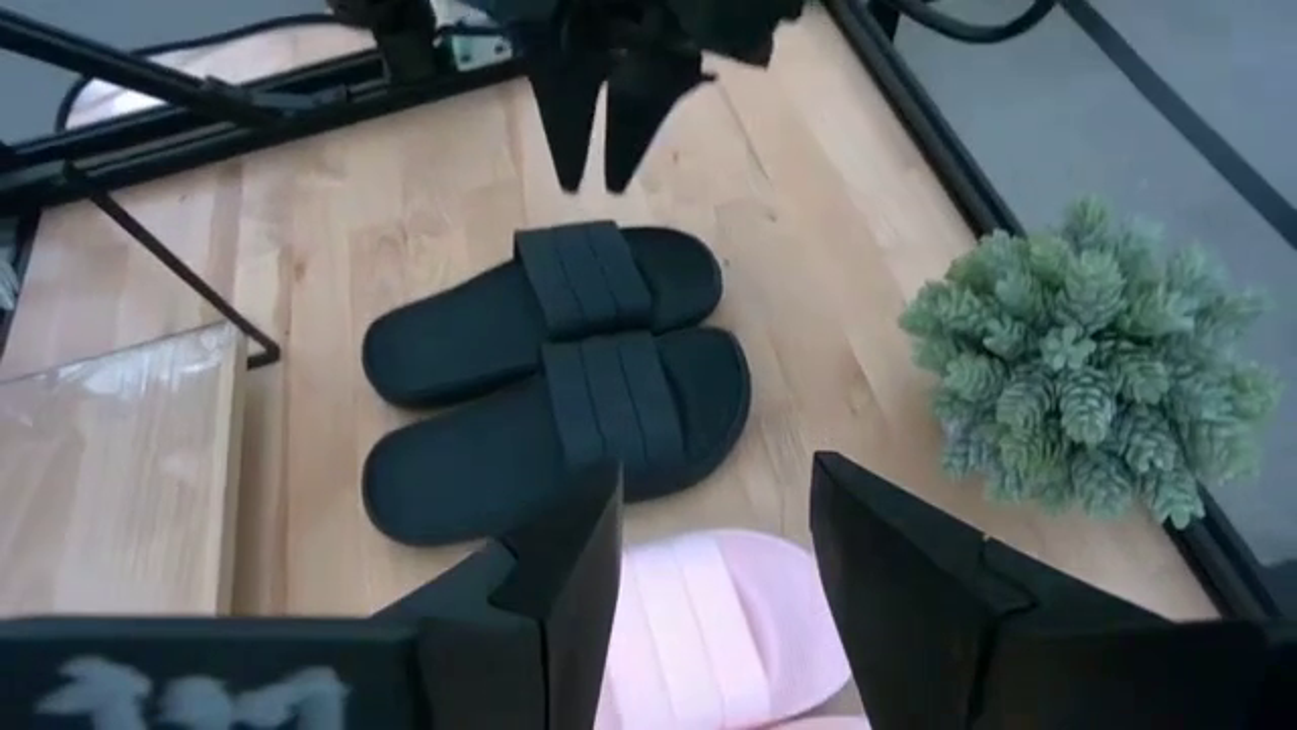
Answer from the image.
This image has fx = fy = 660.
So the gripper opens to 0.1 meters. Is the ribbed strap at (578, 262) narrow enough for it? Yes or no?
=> Yes.
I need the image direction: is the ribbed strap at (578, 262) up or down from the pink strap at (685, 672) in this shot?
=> Up.
